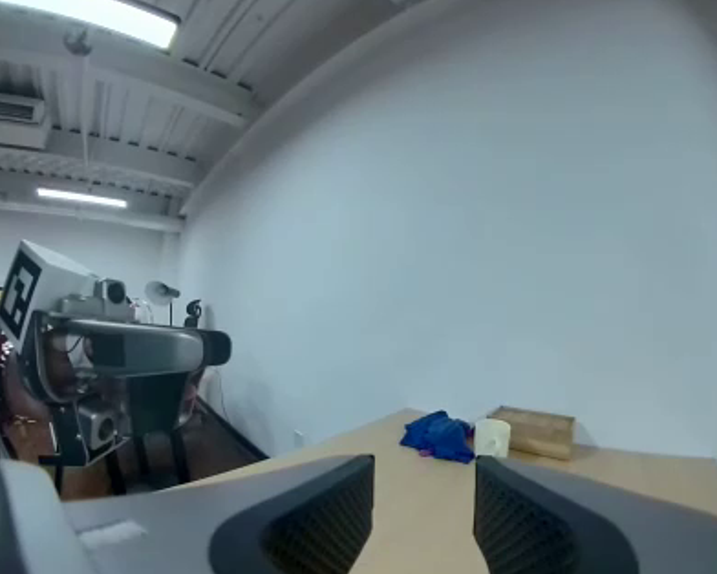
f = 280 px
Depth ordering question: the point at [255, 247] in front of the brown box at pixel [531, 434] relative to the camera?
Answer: nope
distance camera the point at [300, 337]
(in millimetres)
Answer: Estimated at 1526 millimetres.
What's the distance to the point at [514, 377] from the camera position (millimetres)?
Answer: The depth is 670 millimetres.
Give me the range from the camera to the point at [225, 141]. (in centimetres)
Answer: About 299 centimetres.
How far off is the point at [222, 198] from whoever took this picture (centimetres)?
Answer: Maybe 275 centimetres.
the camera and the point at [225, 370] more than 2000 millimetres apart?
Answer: yep
